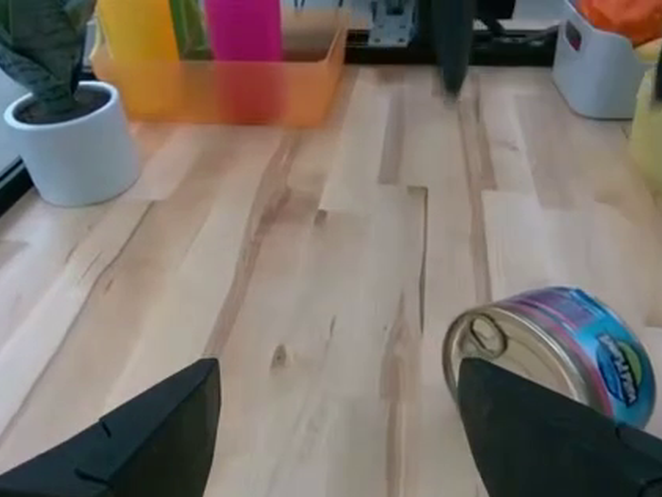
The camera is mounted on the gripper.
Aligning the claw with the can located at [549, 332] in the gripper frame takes 90 mm to the right and 30 mm down.
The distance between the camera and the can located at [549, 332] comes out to 202 mm.
